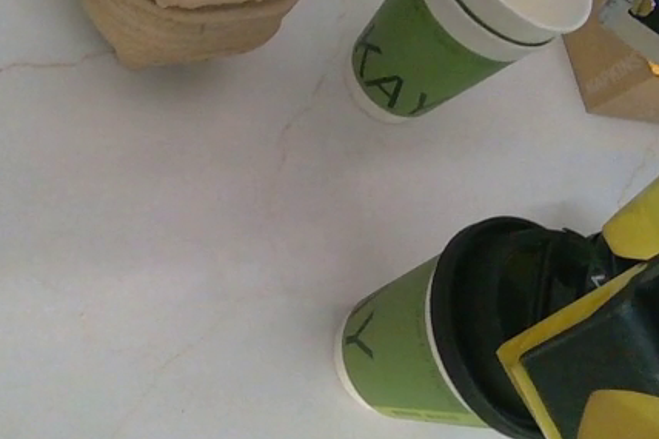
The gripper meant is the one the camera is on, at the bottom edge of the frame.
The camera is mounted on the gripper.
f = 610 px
The end effector points straight at the unlidded green-banded cup at (x=475, y=16) after shifting 98 mm to the right and 25 mm up.
